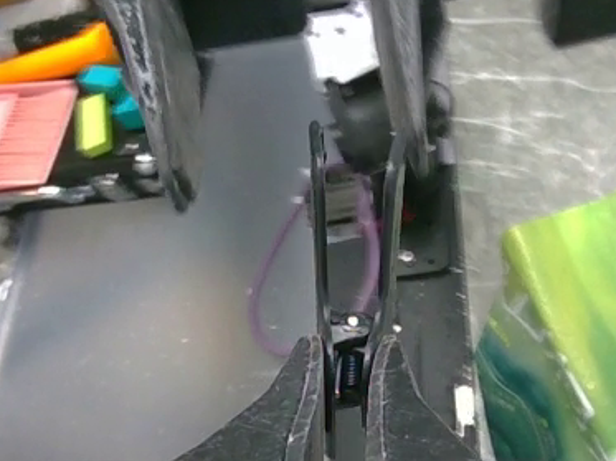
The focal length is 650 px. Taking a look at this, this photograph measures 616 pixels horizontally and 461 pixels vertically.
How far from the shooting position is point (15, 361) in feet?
2.254

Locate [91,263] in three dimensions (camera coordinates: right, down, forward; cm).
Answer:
(-22.8, 3.6, 71.6)

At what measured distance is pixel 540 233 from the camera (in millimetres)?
317

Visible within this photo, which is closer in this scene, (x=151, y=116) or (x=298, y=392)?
(x=298, y=392)

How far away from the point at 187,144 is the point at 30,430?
567 mm

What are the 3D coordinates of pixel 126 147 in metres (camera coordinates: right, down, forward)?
(-0.184, -0.083, 0.694)

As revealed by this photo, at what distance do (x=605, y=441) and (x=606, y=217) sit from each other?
116 millimetres

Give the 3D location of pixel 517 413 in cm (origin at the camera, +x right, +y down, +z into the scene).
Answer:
(12.2, 10.7, 36.2)

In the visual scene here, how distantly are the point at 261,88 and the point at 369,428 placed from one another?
2.300ft

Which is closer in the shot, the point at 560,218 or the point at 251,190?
the point at 560,218

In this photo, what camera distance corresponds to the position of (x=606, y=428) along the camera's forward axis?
0.880ft

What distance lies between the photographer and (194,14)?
0.204m

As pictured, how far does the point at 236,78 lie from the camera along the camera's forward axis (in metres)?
0.788

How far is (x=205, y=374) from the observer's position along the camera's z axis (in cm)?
58.9

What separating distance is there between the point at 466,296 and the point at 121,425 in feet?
1.082

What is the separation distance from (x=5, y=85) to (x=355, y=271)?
1.587ft

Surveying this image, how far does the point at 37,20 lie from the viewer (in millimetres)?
798

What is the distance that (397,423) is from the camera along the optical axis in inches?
3.58

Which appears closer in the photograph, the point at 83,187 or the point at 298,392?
the point at 298,392

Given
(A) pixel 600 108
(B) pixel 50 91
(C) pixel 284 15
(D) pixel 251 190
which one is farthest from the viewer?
(B) pixel 50 91

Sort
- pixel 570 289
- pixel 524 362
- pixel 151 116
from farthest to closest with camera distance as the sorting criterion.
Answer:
1. pixel 524 362
2. pixel 570 289
3. pixel 151 116

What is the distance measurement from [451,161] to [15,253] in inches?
19.72

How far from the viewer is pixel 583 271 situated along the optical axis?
1.017ft
